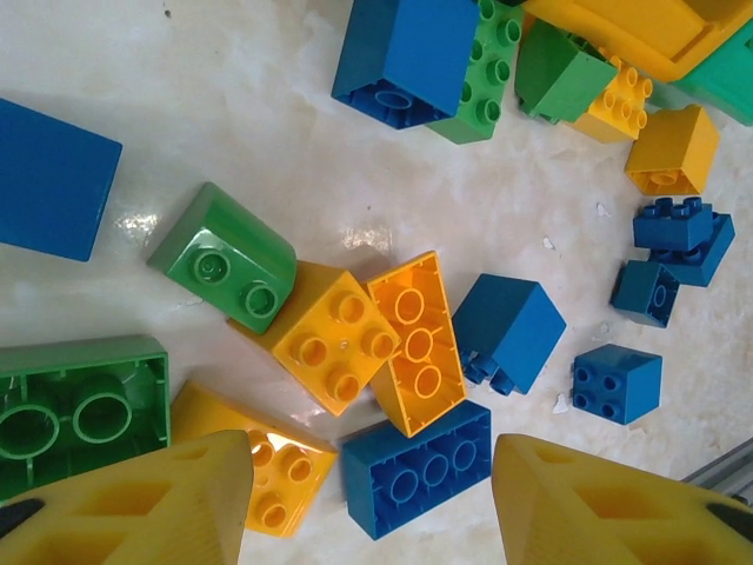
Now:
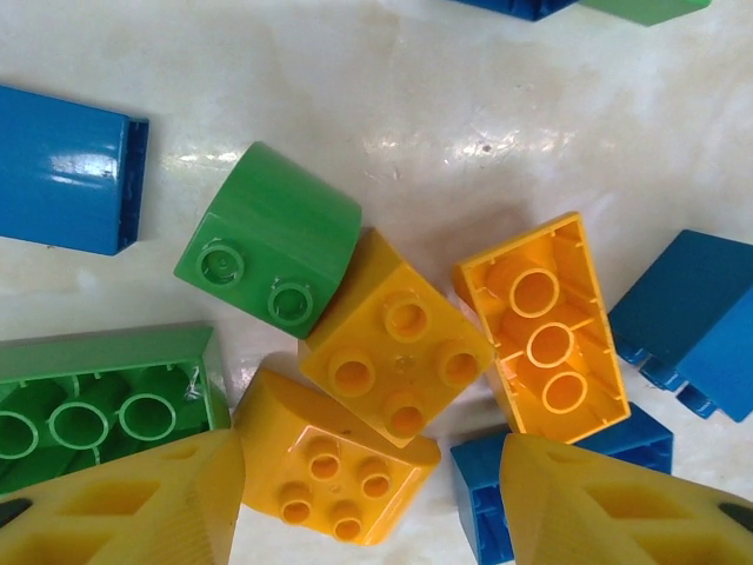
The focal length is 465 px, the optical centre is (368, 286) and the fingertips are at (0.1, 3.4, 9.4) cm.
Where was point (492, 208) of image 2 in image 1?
[372, 250]
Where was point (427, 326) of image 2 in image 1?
[363, 315]
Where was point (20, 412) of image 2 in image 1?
out of view
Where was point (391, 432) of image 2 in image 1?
[336, 398]
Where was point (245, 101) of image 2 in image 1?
[201, 150]
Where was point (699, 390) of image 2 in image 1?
[504, 372]
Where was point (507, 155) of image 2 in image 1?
[381, 214]
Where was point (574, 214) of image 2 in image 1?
[432, 252]
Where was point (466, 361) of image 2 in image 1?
[386, 341]
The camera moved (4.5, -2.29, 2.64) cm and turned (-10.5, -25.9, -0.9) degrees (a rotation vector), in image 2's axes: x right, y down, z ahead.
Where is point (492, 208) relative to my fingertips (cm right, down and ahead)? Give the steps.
Same point in image 1: (372, 250)
Lens distortion: small
Corrected for the turn = (372, 250) rotated by (10.5, 25.9, 0.9) degrees = (605, 153)
Disparity in x = 605 - 492 = 113 px
Pixels from centre = 605 - 368 = 237 px
Depth = (focal length * move right - pixels from centre * move ahead) / disparity = (465 * 4.5 - 237 * 2.64) / 113 = (2092.5 - 625.68) / 113 = 1466.82 / 113 = 13.0 cm
Right of the camera = (x - centre x) * depth / focal length = (492 - 368) * 13.0 / 465 = 3.5 cm
Down from the camera = (y - centre y) * depth / focal length = (208 - 286) * 13.0 / 465 = -2.2 cm
From the fingertips = (right, down, depth) - fingertips = (3.5, -2.2, 13.0) - (0.1, 3.4, 9.4) = (3.4, -5.6, 3.6) cm
Between the fingers? no
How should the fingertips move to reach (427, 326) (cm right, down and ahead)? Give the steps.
Same point in image 1: (363, 315)
Lens distortion: small
Corrected for the turn = (363, 315) rotated by (10.5, 25.9, 0.9) degrees = (589, 228)
Disparity in x = 589 - 427 = 162 px
Pixels from centre = 589 - 368 = 221 px
Depth = (focal length * move right - pixels from centre * move ahead) / disparity = (465 * 4.5 - 221 * 2.64) / 162 = (2092.5 - 583.44) / 162 = 1509.06 / 162 = 9.3 cm
Right of the camera = (x - centre x) * depth / focal length = (427 - 368) * 9.3 / 465 = 1.2 cm
Down from the camera = (y - centre y) * depth / focal length = (326 - 286) * 9.3 / 465 = 0.8 cm
From the fingertips = (right, down, depth) - fingertips = (1.2, 0.8, 9.3) - (0.1, 3.4, 9.4) = (1.1, -2.6, -0.1) cm
Between the fingers? no
